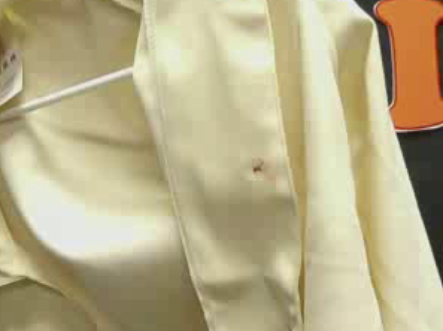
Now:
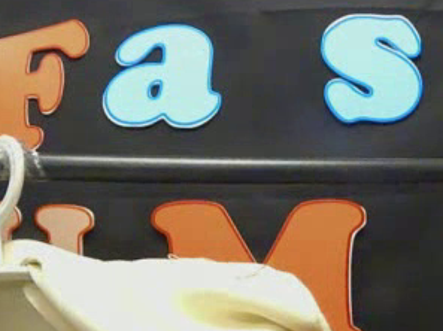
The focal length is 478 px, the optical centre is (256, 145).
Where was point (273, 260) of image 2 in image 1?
hidden
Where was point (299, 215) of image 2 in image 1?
hidden
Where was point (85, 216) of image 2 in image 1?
hidden
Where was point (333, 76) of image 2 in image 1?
out of view
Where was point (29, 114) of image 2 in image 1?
out of view
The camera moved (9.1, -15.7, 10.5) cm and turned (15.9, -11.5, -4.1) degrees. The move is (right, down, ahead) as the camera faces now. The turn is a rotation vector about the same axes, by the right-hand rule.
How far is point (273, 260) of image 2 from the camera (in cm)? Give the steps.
Same point in image 1: hidden, so can't triangulate
Estimated depth: about 77.1 cm
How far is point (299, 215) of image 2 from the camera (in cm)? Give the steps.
Same point in image 1: hidden, so can't triangulate
Estimated depth: about 79.5 cm
